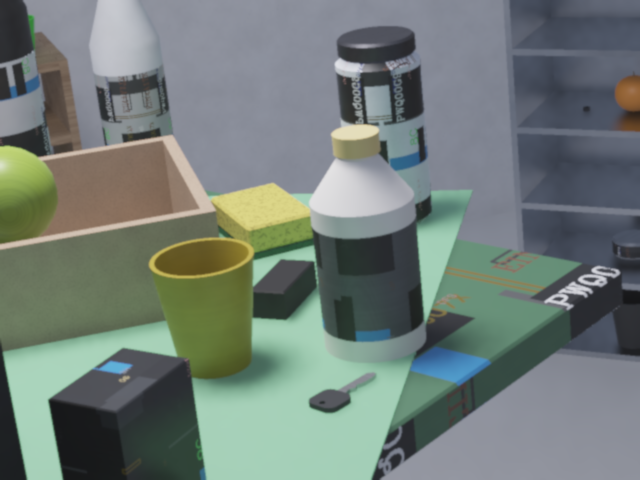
Less than 0.6 meters from the camera: is that where the block at (283, 289) is?
Nope
how far away is the bottle at (367, 254) from the camera in this shot
Give it in m.
Approximately 0.970 meters.
How far back from the lens is the spot at pixel (560, 462)? Give it in m.
It's about 2.718 meters away.
